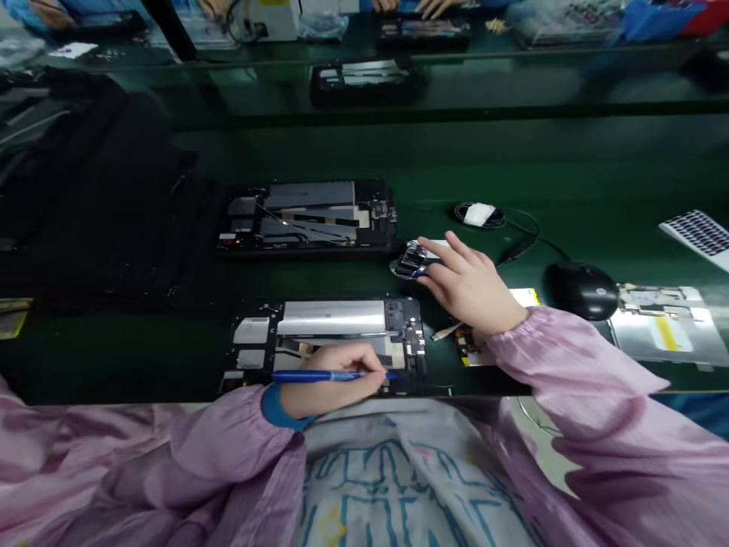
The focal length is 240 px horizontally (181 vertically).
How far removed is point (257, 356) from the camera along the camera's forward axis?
0.293 meters

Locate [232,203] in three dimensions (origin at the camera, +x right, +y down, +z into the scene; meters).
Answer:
(-0.204, -0.142, 0.368)

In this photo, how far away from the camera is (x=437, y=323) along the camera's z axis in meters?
0.359

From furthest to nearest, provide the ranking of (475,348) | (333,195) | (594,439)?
(333,195) > (475,348) > (594,439)

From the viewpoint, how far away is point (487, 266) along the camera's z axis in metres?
0.291

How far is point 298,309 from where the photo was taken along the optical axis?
0.320 m

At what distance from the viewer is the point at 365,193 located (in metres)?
0.368

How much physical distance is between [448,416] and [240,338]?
31.8cm

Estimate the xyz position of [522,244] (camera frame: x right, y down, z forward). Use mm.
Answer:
(247, -61, 400)

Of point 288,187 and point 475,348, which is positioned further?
point 288,187

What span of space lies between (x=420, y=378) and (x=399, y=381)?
0.085 feet

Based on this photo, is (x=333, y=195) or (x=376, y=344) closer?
(x=376, y=344)

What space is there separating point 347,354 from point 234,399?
0.423 ft

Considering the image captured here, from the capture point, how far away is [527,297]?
0.361 meters

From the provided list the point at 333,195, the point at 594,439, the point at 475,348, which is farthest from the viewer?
the point at 333,195

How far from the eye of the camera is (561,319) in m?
0.252

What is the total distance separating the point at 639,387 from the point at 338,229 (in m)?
0.370

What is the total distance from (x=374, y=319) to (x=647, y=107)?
1877 mm

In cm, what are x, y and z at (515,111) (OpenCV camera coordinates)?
(67.2, -96.2, 115.6)

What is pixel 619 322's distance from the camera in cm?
35.0

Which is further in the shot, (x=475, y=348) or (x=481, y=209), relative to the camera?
(x=481, y=209)

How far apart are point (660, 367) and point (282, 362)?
0.484m

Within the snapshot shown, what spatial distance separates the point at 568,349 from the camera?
0.227 meters
